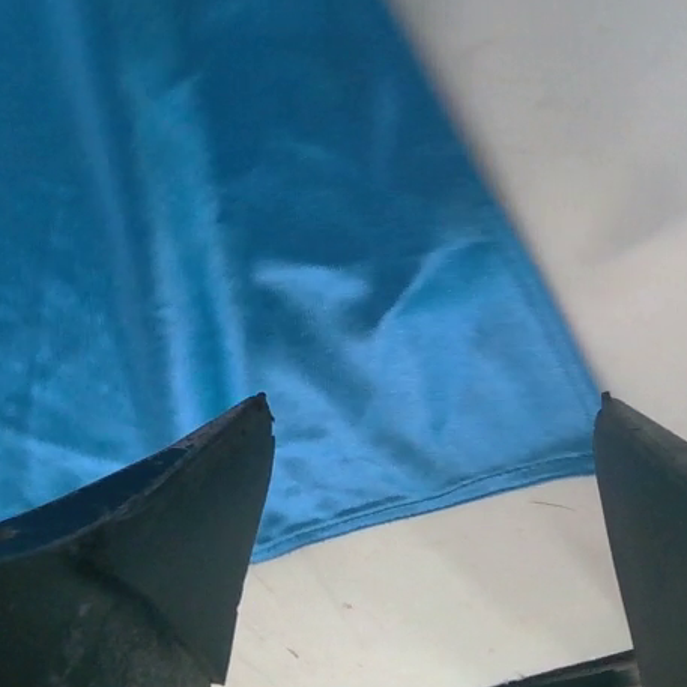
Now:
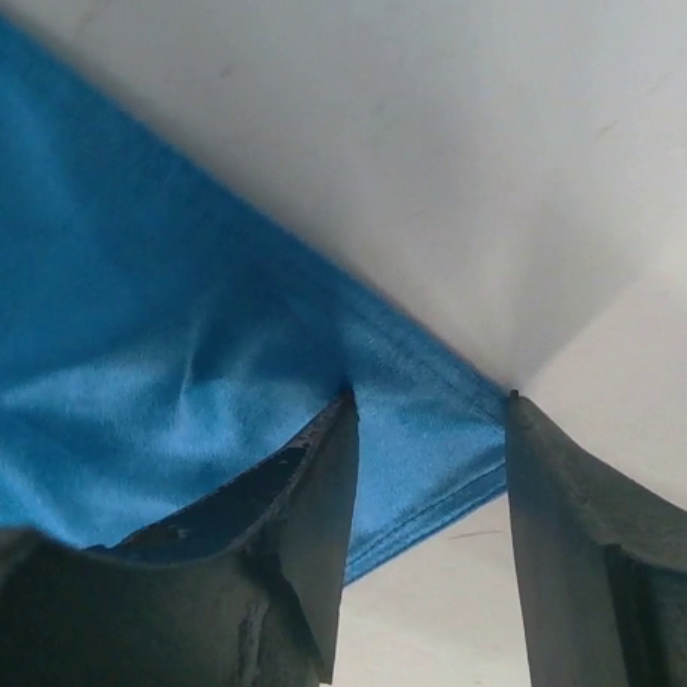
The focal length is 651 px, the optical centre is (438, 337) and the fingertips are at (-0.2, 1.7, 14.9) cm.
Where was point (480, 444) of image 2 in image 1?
[575, 431]
